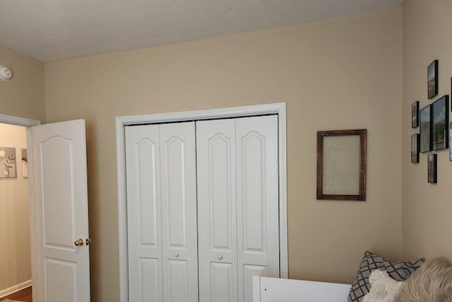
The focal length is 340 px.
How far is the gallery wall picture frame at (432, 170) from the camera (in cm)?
171.2
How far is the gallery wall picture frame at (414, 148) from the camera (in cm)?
206.5
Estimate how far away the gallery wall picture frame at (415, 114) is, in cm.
204.9
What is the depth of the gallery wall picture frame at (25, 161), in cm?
458.2
